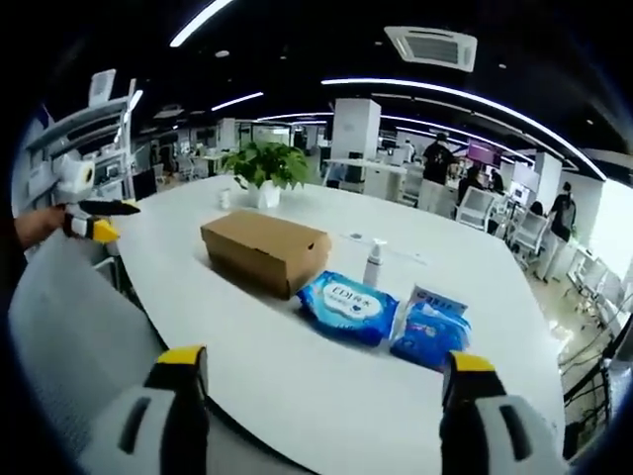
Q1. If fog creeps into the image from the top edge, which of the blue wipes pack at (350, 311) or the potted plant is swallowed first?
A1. the potted plant

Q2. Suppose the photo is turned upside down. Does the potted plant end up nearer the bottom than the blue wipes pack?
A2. yes

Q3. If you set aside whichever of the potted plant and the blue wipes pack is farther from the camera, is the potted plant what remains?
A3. no

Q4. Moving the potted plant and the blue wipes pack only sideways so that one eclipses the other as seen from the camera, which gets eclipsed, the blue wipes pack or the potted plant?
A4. the potted plant

